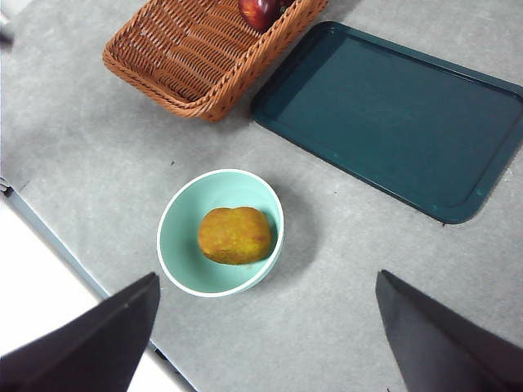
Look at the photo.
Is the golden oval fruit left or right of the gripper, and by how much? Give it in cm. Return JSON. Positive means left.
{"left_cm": 3.1}
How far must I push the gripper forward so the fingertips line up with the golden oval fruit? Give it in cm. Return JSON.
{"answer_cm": 19.4}
